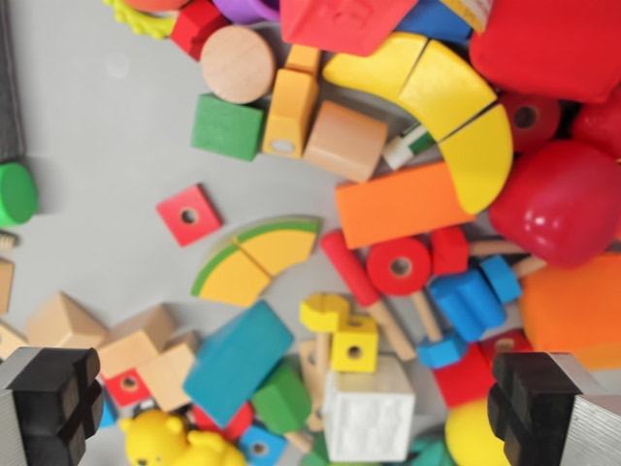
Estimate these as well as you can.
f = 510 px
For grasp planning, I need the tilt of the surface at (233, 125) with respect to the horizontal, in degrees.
6°.
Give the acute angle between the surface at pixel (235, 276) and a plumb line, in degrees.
80°.
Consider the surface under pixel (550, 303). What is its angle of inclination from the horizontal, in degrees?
49°.
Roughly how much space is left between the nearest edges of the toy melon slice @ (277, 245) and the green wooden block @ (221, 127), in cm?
5 centimeters.
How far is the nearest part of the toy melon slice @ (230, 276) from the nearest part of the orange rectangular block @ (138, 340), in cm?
3 centimeters.
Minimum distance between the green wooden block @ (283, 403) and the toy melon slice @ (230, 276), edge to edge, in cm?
5 centimeters.
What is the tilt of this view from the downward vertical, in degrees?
17°.
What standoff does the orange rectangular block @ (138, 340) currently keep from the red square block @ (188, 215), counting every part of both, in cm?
5 centimeters.
